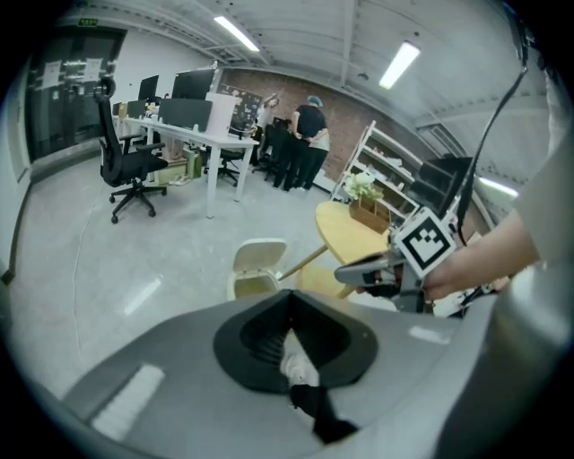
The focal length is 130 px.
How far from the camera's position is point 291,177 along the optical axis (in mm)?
2408

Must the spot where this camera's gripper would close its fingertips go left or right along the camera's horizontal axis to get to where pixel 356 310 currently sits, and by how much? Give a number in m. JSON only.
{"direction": "right", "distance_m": 0.034}

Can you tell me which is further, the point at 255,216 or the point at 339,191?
the point at 339,191

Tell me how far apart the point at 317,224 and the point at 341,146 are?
11.406 feet

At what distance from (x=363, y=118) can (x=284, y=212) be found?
10.440ft

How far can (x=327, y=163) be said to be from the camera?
3.327 m

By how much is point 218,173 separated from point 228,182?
212mm

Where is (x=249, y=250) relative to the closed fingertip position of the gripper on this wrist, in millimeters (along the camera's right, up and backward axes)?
(-132, -37, -316)

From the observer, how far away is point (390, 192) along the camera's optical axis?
2.946m

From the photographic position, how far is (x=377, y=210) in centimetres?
63.1

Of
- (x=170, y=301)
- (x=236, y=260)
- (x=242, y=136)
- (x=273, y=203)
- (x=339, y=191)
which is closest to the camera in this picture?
(x=236, y=260)

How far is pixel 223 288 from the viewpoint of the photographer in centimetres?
80.2

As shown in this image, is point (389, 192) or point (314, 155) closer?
point (314, 155)

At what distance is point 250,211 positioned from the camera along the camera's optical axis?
1600 mm

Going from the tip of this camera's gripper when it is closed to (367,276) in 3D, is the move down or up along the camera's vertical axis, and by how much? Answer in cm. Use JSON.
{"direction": "down", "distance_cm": 3.2}

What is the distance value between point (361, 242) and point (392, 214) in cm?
361.6

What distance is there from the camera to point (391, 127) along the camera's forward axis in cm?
248.6

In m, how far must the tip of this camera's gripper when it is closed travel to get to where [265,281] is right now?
0.555

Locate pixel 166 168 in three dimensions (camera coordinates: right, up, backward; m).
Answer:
(-1.490, 0.673, -1.257)

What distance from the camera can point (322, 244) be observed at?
1.628 metres

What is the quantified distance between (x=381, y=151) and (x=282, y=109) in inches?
109.25

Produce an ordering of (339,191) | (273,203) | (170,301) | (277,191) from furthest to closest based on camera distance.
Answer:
(339,191)
(277,191)
(273,203)
(170,301)

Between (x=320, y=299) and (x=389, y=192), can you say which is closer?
(x=320, y=299)

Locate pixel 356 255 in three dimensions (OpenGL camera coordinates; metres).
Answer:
(0.213, -0.103, -0.388)

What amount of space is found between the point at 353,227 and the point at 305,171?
2.271m

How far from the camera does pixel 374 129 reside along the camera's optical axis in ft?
7.136

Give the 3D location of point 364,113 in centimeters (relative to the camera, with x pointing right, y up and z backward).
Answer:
(189.7, 271.8, -253.2)
